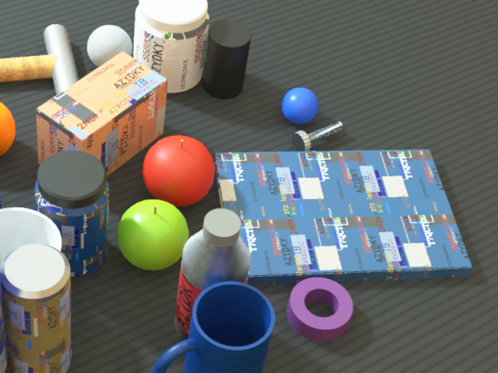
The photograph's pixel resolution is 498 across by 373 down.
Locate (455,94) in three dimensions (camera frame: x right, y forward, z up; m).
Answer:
(0.242, 1.162, 0.108)

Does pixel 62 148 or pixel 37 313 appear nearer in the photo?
pixel 37 313

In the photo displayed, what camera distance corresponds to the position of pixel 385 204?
3.310 ft

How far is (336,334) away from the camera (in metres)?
0.903

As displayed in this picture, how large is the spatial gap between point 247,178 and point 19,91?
27.2 centimetres

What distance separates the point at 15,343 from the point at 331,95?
1.635 ft

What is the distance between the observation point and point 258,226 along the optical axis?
38.10 inches

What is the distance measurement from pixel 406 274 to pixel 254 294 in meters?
0.213

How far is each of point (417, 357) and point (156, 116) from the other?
35.7 centimetres

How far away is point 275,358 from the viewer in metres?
0.886

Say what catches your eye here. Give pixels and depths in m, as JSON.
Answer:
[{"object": "can", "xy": [36, 309], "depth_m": 0.750}, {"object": "cylinder", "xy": [226, 59], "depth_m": 1.062}]

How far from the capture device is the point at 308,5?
1241mm

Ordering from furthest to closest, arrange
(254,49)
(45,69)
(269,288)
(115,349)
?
(254,49) > (45,69) > (269,288) > (115,349)

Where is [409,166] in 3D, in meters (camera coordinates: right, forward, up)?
(0.170, 1.050, 0.021)

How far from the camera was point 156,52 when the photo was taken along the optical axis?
105.3 cm

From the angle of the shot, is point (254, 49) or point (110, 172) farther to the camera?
point (254, 49)

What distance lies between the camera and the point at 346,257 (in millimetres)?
955

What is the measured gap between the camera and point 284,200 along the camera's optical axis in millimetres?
995
